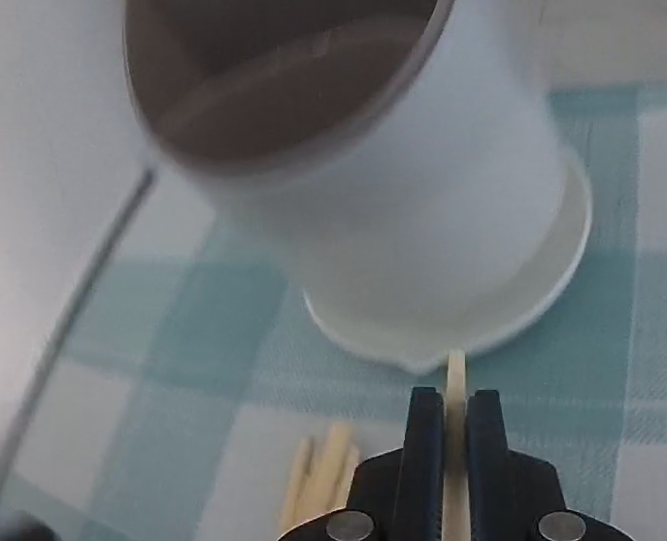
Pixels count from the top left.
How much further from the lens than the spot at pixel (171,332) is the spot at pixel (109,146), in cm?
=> 85.1 cm
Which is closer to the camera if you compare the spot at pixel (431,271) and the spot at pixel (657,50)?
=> The spot at pixel (431,271)
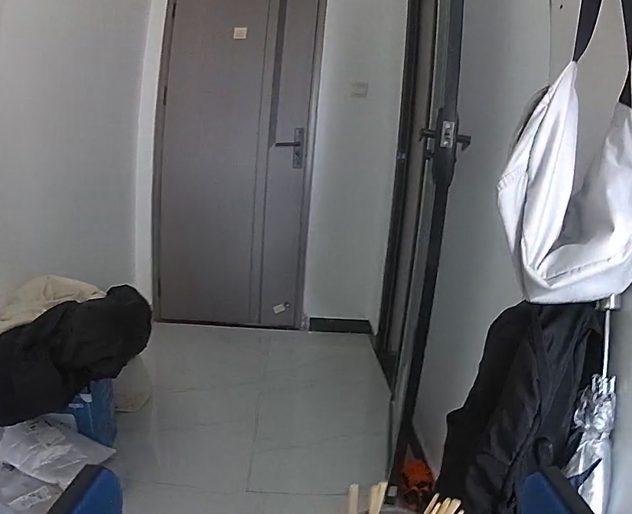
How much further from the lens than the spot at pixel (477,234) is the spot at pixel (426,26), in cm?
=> 81.6 cm
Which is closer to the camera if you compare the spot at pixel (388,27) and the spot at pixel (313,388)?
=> The spot at pixel (313,388)
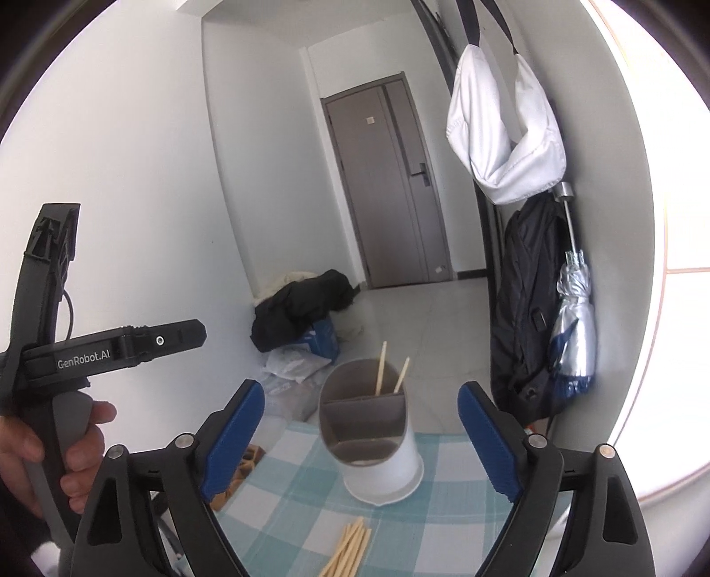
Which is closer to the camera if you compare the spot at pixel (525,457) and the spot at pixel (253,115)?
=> The spot at pixel (525,457)
